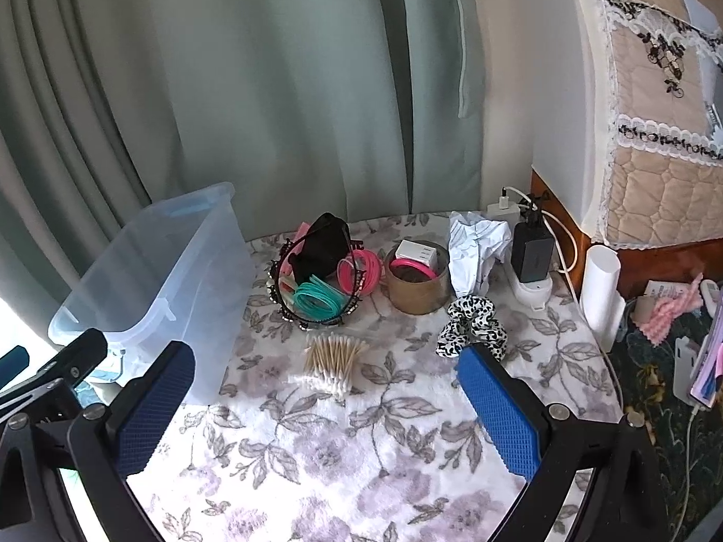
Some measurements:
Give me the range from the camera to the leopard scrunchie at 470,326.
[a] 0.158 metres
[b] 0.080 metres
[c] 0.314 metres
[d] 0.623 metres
[c] 0.314 metres
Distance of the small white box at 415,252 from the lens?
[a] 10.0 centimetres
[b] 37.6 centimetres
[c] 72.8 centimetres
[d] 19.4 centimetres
[b] 37.6 centimetres
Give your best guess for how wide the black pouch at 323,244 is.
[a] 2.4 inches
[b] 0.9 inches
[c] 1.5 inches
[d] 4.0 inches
[a] 2.4 inches
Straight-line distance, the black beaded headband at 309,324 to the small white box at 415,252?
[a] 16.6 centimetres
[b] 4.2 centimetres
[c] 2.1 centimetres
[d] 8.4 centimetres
[a] 16.6 centimetres
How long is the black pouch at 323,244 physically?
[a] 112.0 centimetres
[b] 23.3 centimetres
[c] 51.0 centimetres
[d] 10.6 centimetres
[d] 10.6 centimetres
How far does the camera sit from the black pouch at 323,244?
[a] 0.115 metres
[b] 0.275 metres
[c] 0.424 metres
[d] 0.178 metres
[c] 0.424 metres
